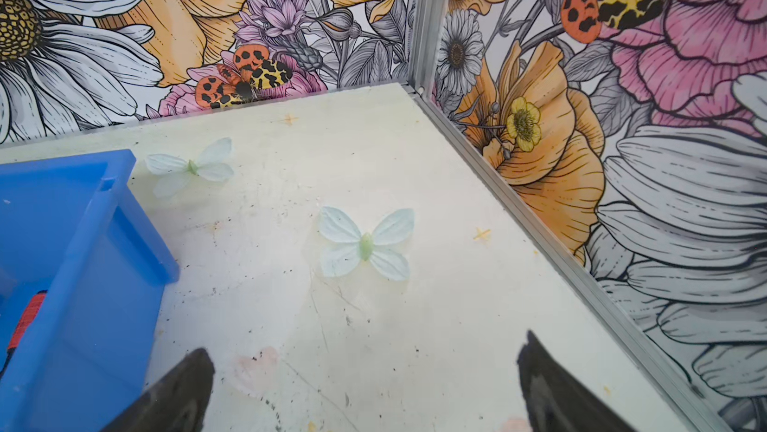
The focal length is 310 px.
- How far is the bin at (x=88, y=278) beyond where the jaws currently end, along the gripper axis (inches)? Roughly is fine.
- 3in
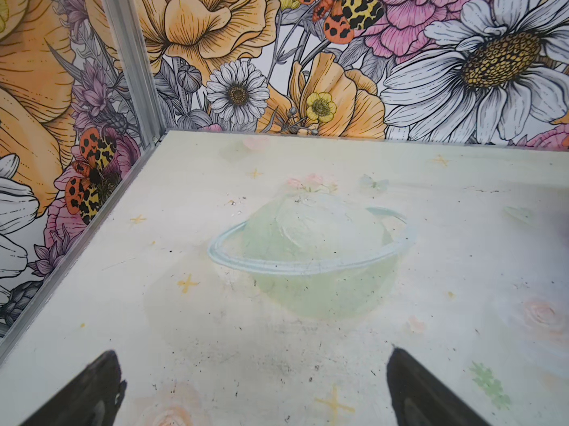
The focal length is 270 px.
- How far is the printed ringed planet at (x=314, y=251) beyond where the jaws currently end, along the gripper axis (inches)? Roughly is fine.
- 9in
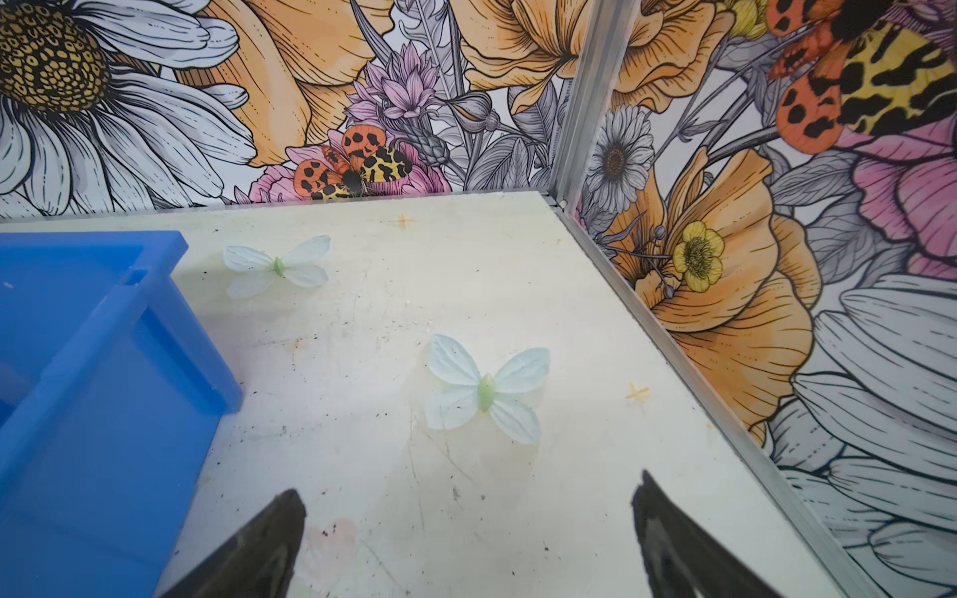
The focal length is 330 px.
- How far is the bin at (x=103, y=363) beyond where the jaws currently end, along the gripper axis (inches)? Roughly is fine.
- 2in
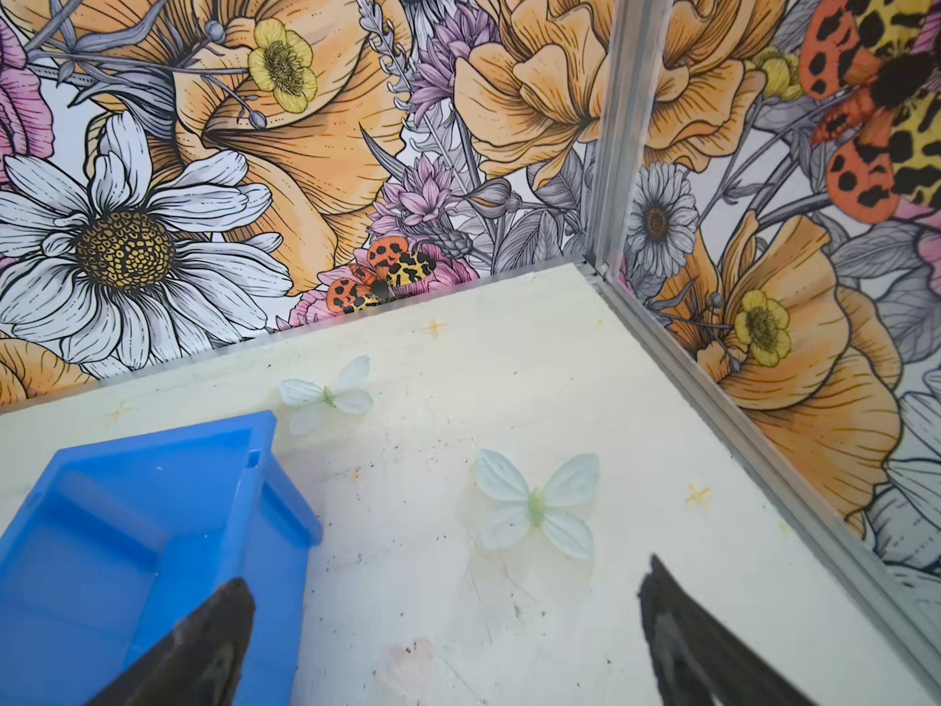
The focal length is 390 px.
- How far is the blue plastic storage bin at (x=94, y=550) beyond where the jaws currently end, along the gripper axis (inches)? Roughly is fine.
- 5in
